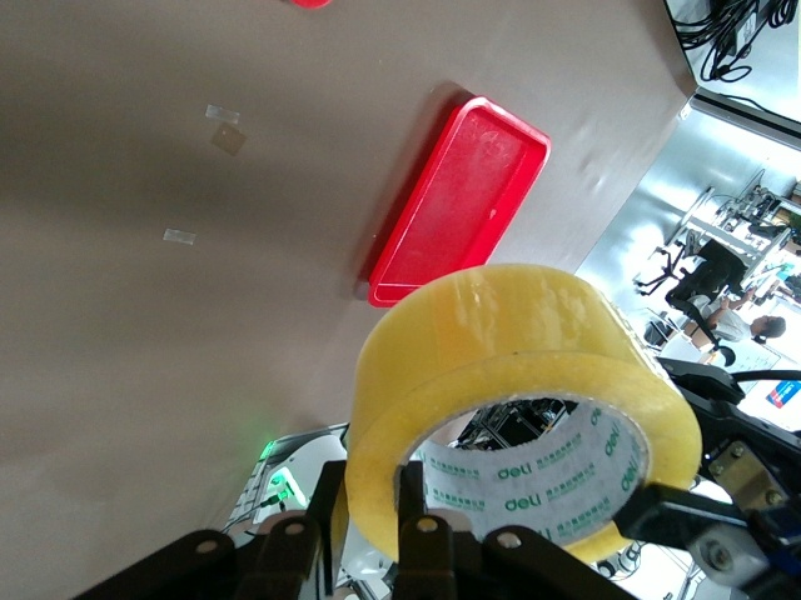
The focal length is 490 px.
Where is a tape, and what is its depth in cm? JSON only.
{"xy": [484, 336], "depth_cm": 13.0}
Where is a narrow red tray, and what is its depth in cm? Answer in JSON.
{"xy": [488, 159], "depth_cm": 74.4}
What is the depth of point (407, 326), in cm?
15.1
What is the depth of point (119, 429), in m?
0.597
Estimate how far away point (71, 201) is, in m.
0.410
